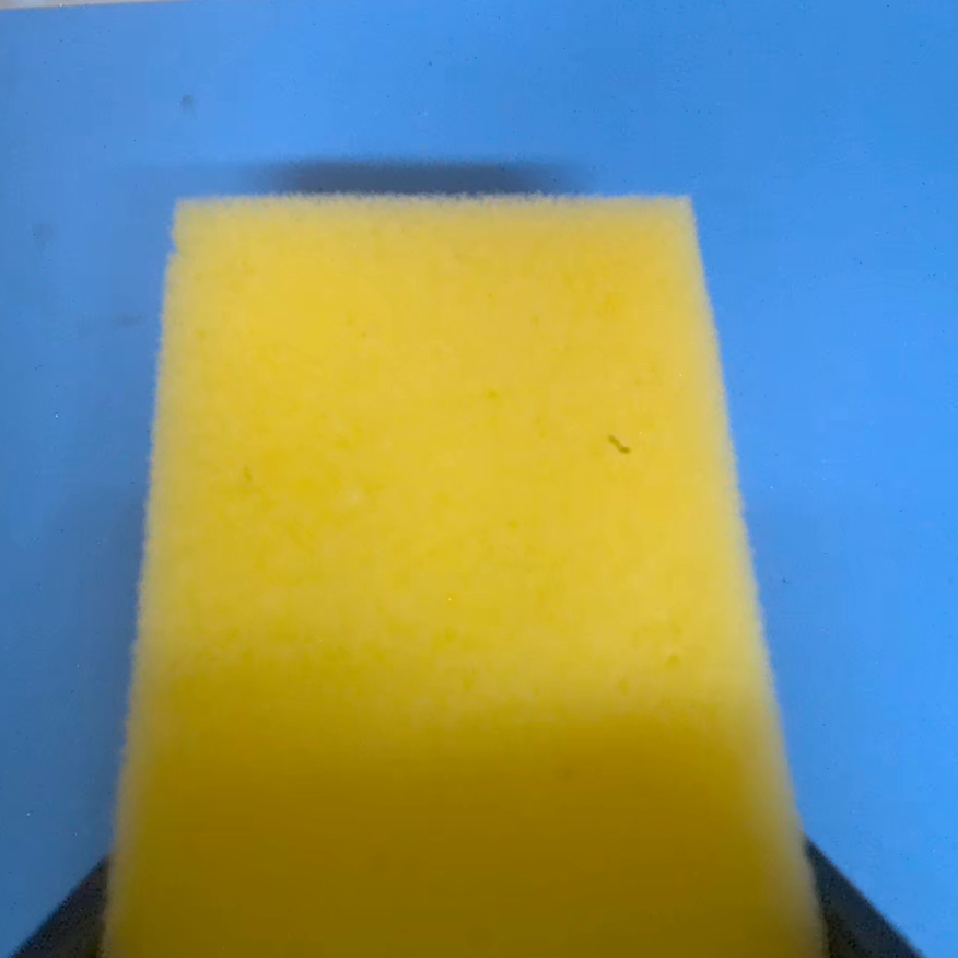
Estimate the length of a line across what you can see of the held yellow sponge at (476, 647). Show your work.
True size ~ 6.7 cm
Opposite edges: (137, 647), (764, 647)
Size in the image = 764 - 137 = 627 px
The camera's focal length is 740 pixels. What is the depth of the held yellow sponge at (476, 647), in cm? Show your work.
Distance = focal length * true size / size in the image = 740 * 6.7 / 627 = 7.9 cm
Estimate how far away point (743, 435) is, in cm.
12.0
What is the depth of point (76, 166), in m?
0.137
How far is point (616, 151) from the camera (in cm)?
14.0
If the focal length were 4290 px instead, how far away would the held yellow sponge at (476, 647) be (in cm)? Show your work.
Distance = focal length * true size / size in the image = 4290 * 6.7 / 627 = 45.8 cm
